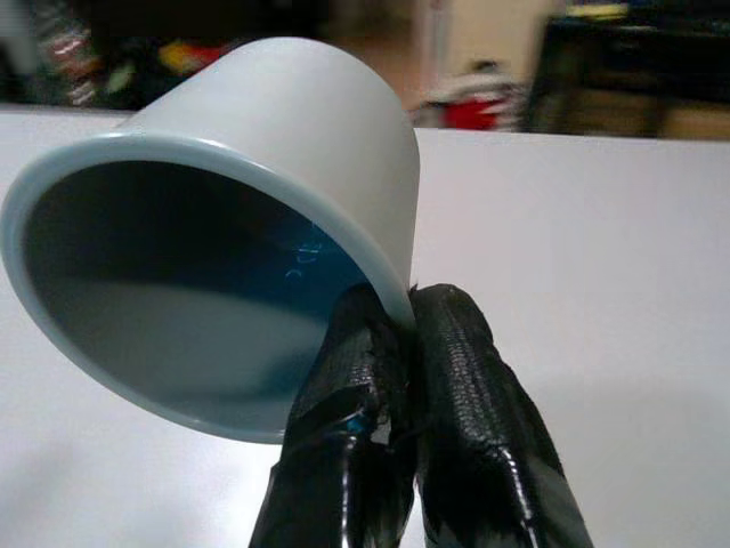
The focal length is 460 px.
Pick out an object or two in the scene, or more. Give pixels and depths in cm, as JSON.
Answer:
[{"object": "cup", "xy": [241, 228], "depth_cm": 14.8}]

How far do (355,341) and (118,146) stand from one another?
47 mm

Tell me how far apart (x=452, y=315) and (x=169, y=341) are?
0.073 meters

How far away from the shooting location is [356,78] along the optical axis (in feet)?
0.380

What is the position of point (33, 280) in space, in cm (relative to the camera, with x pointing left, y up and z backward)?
(5.9, -0.2, -8.1)

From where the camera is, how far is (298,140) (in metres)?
0.080

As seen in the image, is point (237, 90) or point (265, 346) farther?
point (265, 346)

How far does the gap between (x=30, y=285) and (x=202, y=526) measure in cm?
15.5

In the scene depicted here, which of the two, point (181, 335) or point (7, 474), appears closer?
point (181, 335)

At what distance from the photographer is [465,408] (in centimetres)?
6.1

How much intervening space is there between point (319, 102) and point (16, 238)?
60 millimetres

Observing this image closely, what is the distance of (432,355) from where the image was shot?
70mm

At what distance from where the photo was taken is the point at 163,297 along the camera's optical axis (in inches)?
4.62

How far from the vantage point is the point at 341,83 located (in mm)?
109

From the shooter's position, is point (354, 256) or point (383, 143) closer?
point (354, 256)

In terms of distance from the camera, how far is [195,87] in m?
0.092

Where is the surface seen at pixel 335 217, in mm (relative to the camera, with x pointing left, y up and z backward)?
(5, 8, -73)

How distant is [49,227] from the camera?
81 millimetres
